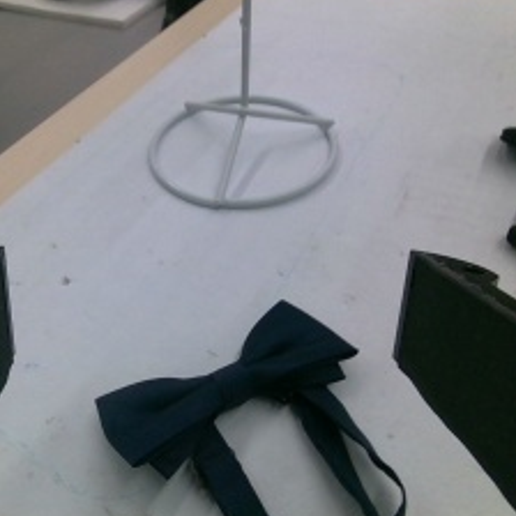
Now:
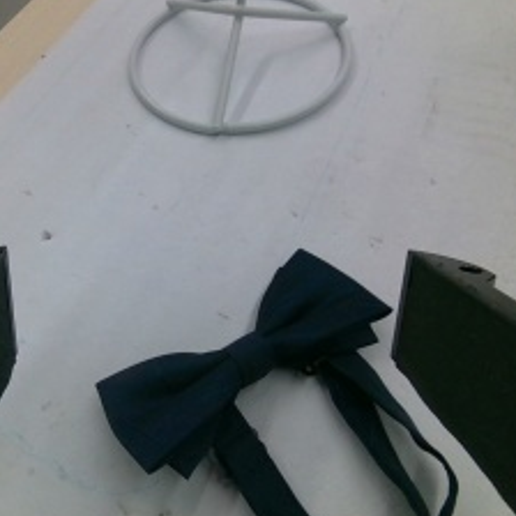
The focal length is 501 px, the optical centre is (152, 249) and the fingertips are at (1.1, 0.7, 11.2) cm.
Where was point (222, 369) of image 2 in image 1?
[205, 390]
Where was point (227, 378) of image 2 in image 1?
[209, 397]
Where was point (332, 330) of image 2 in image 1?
[306, 363]
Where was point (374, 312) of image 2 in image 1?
[343, 351]
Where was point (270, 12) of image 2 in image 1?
[268, 113]
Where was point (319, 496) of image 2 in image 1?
[286, 511]
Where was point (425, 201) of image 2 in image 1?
[394, 268]
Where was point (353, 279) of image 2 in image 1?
[327, 327]
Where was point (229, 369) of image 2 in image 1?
[211, 391]
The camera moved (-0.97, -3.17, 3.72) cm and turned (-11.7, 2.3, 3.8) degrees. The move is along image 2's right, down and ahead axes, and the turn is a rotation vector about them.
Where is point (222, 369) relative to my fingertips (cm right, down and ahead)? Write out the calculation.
Same point in image 1: (205, 390)
Lens distortion: small
Without the rotation = (205, 390) rotated by (11.7, -2.3, -3.8) degrees = (189, 281)
Parallax in y = 281 - 369 = -88 px
Pixels from centre = 281 - 249 = 32 px
Depth = (focal length · move down - pixels from centre · move ahead) / parallax = (501 · (-3.17) - 32 · 3.72) / (-88) = (-1588.17 - 119.04) / (-88) = -1707.21 / (-88) = 19.4 cm
Right of the camera = (x - centre x) · depth / focal length = (222 - 152) · 19.4 / 501 = 2.7 cm
Down from the camera = (y - centre y) · depth / focal length = (369 - 249) · 19.4 / 501 = 4.6 cm
From the fingertips = (right, down, depth) - fingertips = (2.7, 4.6, 19.4) - (1.1, 0.7, 11.2) = (1.6, 3.9, 8.2) cm
Between the fingers? no
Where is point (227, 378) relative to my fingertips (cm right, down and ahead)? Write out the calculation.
Same point in image 1: (209, 397)
Lens distortion: small
Without the rotation = (209, 397) rotated by (11.7, -2.3, -3.8) degrees = (193, 287)
Parallax in y = 287 - 378 = -91 px
Pixels from centre = 287 - 249 = 38 px
Depth = (focal length · move down - pixels from centre · move ahead) / parallax = (501 · (-3.17) - 38 · 3.72) / (-91) = (-1588.17 - 141.36) / (-91) = -1729.53 / (-91) = 19.0 cm
Right of the camera = (x - centre x) · depth / focal length = (227 - 152) · 19.0 / 501 = 2.8 cm
Down from the camera = (y - centre y) · depth / focal length = (378 - 249) · 19.0 / 501 = 4.9 cm
From the fingertips = (right, down, depth) - fingertips = (2.8, 4.9, 19.0) - (1.1, 0.7, 11.2) = (1.7, 4.2, 7.8) cm
Between the fingers? no
